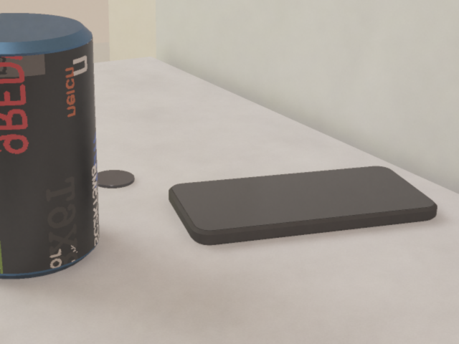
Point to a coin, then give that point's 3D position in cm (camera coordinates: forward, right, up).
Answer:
(115, 178), at (48.3, -6.8, -0.4)

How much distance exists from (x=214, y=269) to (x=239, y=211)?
5.1 centimetres

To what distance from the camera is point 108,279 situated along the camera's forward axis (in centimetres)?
37.3

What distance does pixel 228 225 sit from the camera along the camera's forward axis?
0.41 m

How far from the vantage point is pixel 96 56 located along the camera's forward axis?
4.63m

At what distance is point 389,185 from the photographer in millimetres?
468

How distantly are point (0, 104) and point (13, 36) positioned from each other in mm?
30

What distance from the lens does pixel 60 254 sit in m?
0.37

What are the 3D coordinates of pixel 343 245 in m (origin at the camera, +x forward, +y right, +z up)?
(0.413, 0.059, -0.038)

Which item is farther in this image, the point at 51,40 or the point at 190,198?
the point at 190,198

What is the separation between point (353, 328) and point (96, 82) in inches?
16.30

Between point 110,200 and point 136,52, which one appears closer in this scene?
point 110,200

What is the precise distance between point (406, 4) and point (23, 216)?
28.1 cm

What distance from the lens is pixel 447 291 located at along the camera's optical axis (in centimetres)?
37.2

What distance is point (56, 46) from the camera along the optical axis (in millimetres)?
339

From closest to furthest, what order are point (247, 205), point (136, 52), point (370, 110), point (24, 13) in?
point (24, 13)
point (247, 205)
point (370, 110)
point (136, 52)

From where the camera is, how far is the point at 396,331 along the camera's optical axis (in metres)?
0.34

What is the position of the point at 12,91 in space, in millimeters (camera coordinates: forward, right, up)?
(335, -90, 33)
